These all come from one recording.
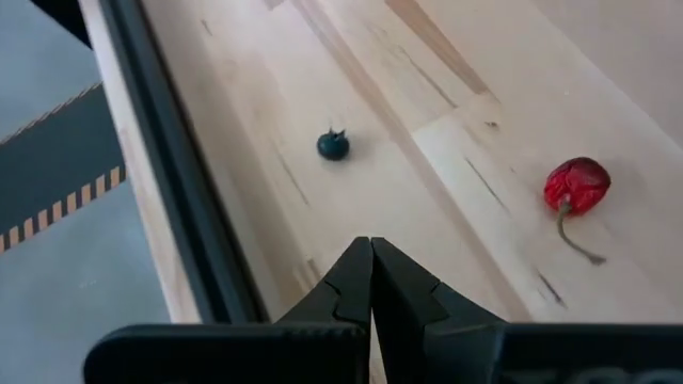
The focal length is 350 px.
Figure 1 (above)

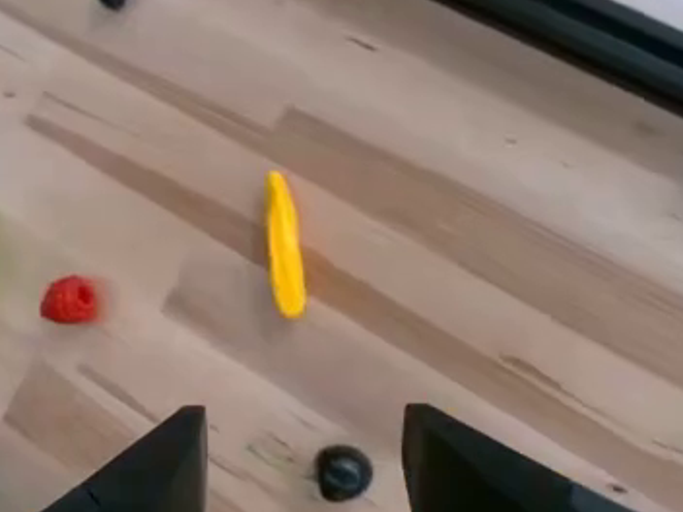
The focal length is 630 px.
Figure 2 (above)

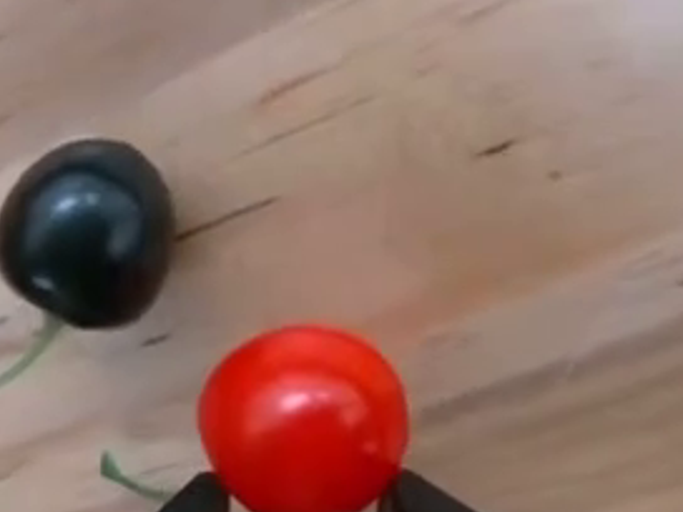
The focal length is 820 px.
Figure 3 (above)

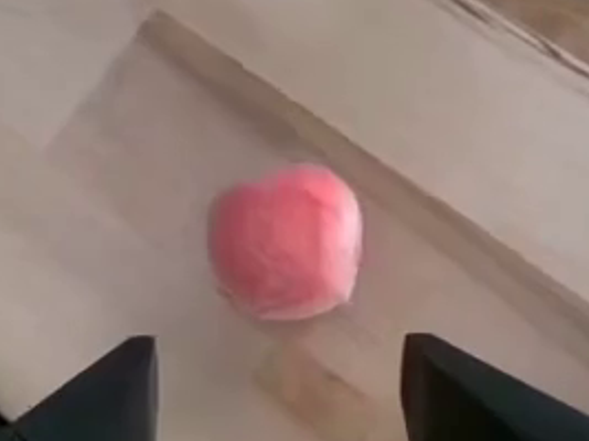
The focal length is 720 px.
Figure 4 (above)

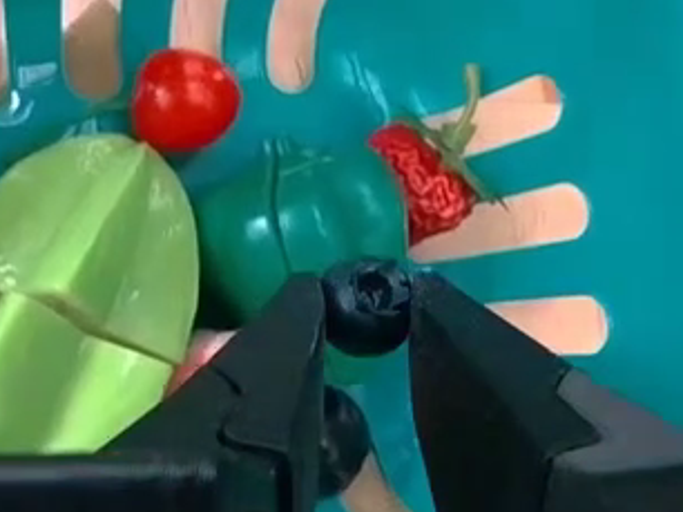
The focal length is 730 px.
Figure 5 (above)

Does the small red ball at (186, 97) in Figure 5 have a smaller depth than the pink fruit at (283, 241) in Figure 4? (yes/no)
No
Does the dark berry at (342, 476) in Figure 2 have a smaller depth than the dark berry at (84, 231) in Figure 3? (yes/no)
No
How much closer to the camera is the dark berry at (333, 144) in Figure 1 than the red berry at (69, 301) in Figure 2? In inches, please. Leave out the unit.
5.1
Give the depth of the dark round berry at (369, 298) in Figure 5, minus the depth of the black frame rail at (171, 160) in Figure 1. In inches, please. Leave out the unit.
-2.5
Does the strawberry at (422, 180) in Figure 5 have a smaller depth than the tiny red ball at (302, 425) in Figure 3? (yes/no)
No
